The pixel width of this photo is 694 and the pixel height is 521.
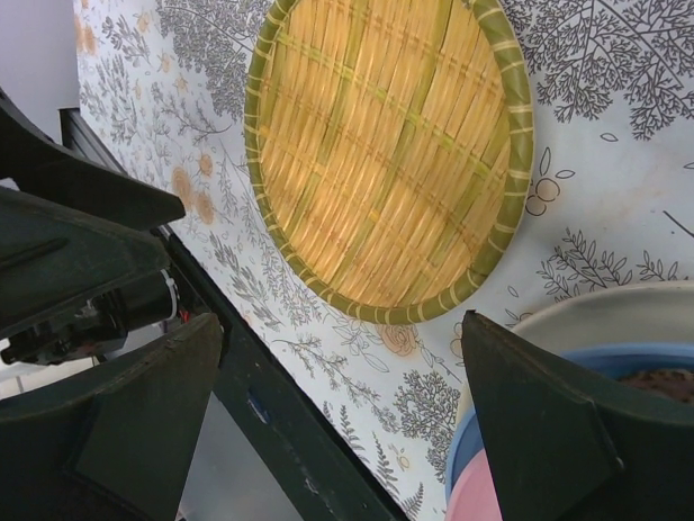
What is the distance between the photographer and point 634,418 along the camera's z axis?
0.062 meters

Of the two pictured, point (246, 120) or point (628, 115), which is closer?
point (628, 115)

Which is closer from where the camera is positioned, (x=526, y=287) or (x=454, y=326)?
(x=526, y=287)

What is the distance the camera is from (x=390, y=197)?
22.1cm

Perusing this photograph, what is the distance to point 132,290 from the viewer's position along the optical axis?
0.414 meters

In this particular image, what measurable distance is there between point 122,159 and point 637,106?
0.493 metres

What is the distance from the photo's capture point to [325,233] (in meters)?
0.257

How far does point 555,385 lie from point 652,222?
0.104 metres

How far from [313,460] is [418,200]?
10.19 inches

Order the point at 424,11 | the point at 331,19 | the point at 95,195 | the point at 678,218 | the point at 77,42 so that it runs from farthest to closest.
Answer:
the point at 77,42
the point at 95,195
the point at 331,19
the point at 424,11
the point at 678,218

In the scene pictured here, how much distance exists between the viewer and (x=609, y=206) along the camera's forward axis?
163 mm

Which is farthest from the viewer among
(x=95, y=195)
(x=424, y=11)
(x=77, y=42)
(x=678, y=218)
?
(x=77, y=42)

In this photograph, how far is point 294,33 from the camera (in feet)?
0.752

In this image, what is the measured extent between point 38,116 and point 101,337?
363 mm

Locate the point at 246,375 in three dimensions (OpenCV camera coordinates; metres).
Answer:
(-0.094, 0.108, 0.415)

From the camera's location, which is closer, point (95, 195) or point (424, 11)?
point (424, 11)

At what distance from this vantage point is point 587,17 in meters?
0.153

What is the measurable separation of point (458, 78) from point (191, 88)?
0.248 meters

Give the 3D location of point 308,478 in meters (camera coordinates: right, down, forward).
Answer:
(-0.033, 0.187, 0.375)

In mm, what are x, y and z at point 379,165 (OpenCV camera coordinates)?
(16, -47, 223)

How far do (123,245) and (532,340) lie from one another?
6.58 inches

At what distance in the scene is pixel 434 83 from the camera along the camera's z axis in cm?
18.5

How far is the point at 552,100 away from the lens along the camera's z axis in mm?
167
